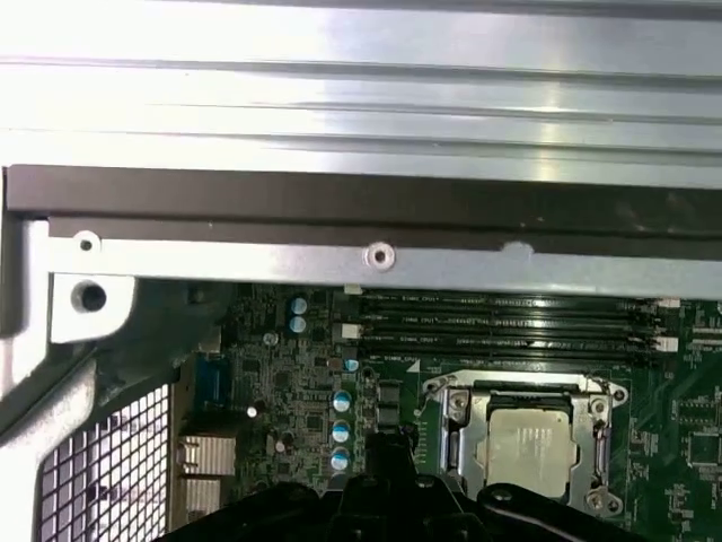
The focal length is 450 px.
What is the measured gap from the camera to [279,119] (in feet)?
0.789

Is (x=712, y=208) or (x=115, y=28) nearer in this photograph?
(x=712, y=208)

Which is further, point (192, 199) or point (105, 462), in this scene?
point (105, 462)

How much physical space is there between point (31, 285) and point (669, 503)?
0.285 m

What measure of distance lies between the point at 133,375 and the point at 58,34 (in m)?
0.218

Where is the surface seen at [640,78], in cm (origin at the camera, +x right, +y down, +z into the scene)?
(15.1, -10.7, 23.8)

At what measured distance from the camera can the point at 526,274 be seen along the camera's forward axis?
0.075 metres

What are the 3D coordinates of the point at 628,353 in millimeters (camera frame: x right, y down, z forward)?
(134, 38, 220)

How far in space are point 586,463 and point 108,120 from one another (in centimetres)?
30.5

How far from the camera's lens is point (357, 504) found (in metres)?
0.103

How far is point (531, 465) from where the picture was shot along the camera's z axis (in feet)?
0.714

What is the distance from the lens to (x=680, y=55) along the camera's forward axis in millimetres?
236

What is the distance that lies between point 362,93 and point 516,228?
0.625ft

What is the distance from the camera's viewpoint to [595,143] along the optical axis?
0.798 feet

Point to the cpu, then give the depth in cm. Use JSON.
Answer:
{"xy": [530, 451], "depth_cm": 21.7}

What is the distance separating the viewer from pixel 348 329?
0.207 m

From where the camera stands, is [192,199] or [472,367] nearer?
[192,199]

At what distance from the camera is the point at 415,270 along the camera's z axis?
0.075 m
